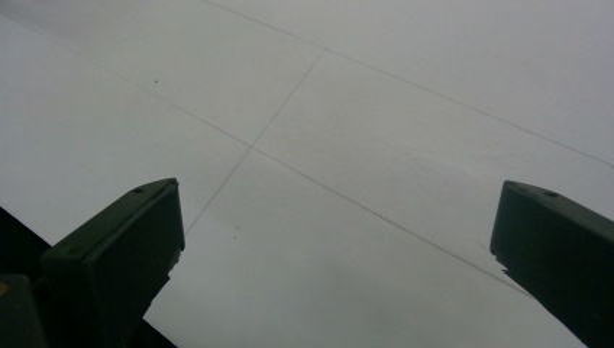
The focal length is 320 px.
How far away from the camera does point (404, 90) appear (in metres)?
0.208

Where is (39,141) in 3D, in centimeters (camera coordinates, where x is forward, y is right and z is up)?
(20.7, -17.7, 2.1)

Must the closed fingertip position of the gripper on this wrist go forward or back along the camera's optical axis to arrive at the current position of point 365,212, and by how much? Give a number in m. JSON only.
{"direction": "forward", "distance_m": 0.064}

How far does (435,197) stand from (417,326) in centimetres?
6.9

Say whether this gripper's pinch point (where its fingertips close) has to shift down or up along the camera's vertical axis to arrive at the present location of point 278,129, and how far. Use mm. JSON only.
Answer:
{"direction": "up", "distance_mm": 34}

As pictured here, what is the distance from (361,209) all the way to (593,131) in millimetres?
151

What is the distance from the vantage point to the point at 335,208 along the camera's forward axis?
178 mm

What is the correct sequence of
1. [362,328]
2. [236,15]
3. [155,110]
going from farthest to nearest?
[236,15] → [155,110] → [362,328]

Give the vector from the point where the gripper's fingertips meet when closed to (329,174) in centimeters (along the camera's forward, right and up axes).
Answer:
(7.4, 0.5, 0.6)

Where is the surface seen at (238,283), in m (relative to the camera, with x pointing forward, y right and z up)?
(0.165, -0.036, -0.058)

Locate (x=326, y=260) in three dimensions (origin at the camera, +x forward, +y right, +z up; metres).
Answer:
(0.167, 0.011, -0.046)

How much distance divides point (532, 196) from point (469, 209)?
105mm

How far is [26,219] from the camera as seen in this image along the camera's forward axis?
18.5 centimetres

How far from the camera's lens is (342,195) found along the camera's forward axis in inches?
7.14

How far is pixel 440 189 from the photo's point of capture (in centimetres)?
18.0

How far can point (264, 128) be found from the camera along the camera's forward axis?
0.202 meters

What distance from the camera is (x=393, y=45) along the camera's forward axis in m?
0.225

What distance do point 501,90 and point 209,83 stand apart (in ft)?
0.644

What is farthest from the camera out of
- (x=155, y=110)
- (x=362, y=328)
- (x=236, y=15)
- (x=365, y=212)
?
(x=236, y=15)

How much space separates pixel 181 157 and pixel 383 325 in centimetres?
14.9

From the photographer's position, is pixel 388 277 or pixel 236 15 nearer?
pixel 388 277

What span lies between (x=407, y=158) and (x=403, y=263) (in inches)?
2.42

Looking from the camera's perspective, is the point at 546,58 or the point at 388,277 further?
the point at 546,58

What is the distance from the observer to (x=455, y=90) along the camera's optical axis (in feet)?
0.676

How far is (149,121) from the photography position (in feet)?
0.686

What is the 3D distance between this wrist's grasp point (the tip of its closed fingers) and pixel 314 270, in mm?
69
